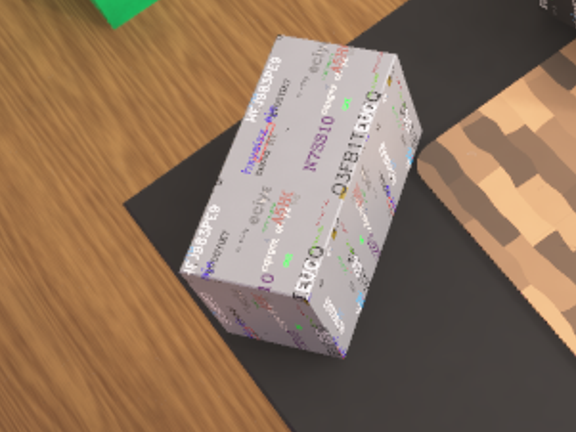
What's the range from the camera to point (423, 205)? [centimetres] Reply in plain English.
It's roughly 65.8 centimeters from the lens.
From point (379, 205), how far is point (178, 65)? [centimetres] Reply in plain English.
About 104.5 centimeters apart.
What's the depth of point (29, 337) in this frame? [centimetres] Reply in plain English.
152.4 centimeters or so.
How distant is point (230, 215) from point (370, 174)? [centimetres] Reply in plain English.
Roughly 6.9 centimeters in a straight line.
